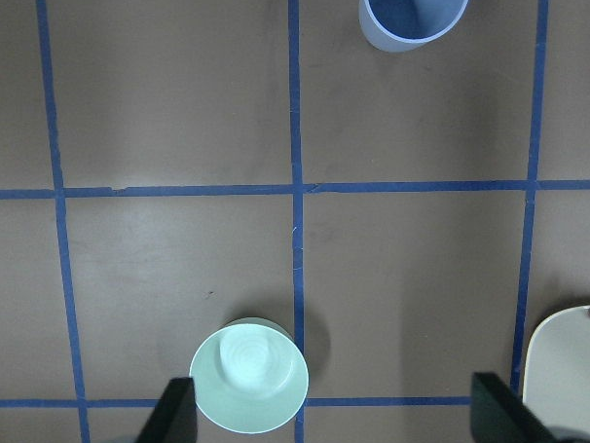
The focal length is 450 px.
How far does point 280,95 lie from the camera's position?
0.44m

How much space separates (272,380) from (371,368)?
0.359 ft

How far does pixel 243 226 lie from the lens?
46.7cm

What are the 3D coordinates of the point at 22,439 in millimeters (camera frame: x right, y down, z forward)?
(-313, 251, 518)

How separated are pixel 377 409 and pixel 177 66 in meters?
0.42

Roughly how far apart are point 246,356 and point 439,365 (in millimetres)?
210

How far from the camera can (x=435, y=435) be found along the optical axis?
0.51m

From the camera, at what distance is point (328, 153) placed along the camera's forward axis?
17.80 inches

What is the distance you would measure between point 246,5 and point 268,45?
0.04 meters

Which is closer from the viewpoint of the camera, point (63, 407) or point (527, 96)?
point (527, 96)

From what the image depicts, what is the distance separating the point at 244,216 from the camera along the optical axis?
0.47m

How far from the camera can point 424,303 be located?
0.48m

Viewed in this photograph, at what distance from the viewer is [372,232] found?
0.47 meters

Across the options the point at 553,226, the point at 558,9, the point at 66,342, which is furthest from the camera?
the point at 66,342

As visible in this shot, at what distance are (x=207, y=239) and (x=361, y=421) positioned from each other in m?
0.27

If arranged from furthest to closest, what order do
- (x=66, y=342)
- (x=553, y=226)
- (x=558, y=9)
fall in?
1. (x=66, y=342)
2. (x=553, y=226)
3. (x=558, y=9)

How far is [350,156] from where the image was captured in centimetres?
45.2

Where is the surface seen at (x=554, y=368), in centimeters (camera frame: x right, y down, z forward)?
(27.9, 15.8, 48.3)

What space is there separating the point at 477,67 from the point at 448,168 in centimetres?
10.0

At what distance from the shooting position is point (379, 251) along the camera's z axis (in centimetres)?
47.0

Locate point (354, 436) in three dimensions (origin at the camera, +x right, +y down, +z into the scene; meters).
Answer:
(0.067, 0.242, 0.509)

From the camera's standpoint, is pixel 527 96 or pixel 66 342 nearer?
pixel 527 96

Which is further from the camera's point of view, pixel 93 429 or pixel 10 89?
pixel 93 429
